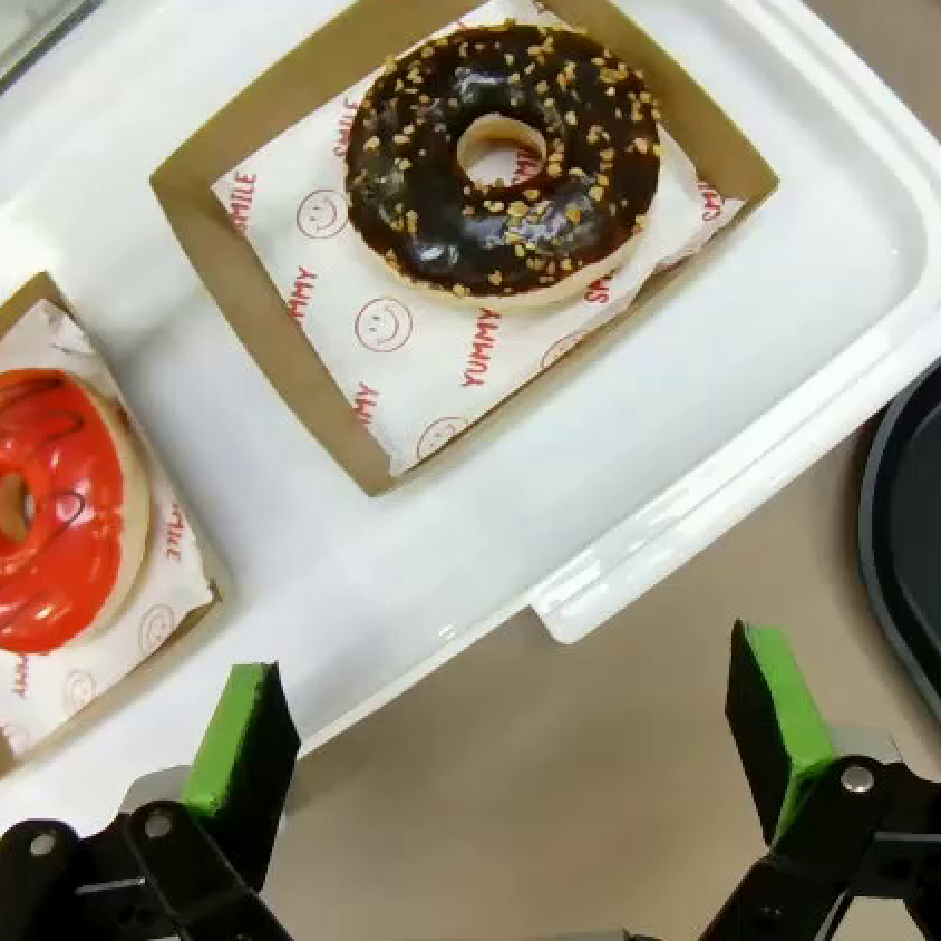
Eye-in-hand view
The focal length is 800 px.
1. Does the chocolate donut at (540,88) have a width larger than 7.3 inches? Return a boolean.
false
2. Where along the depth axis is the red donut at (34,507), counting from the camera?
Roughly 9.1 inches from the viewpoint.
